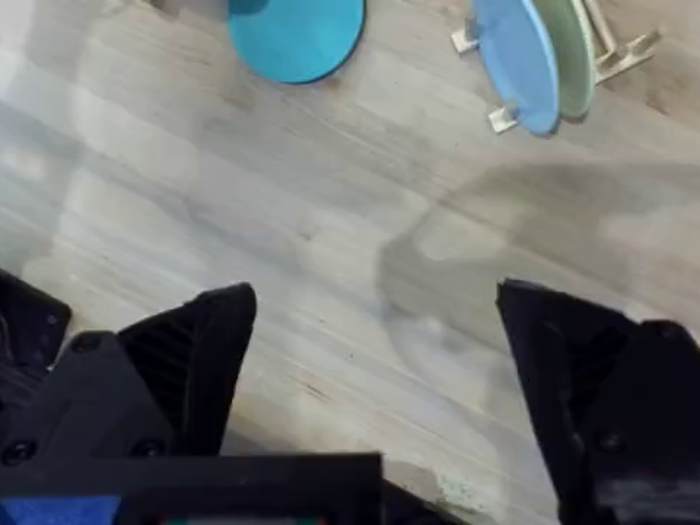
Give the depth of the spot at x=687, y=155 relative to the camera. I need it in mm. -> Along the camera's viewing axis, the spot at x=687, y=155 is 395 mm out.
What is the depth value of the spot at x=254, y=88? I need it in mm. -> The spot at x=254, y=88 appears at a camera distance of 456 mm.
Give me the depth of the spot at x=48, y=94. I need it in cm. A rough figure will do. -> In this image, the depth of the spot at x=48, y=94 is roughly 50 cm.
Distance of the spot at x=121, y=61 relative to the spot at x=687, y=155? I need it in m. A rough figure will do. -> The direct distance between the spot at x=687, y=155 and the spot at x=121, y=61 works out to 0.48 m.
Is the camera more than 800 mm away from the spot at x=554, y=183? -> Nope.
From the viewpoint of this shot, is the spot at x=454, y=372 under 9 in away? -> Nope.
